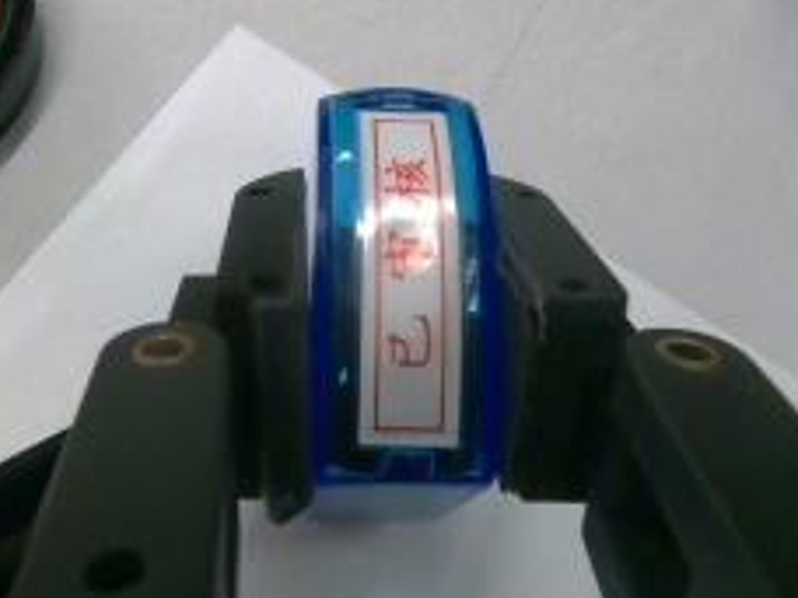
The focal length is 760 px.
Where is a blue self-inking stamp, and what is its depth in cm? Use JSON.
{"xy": [407, 299], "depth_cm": 9.5}
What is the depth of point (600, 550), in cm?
8.5
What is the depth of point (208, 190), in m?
0.138
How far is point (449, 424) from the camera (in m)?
0.094
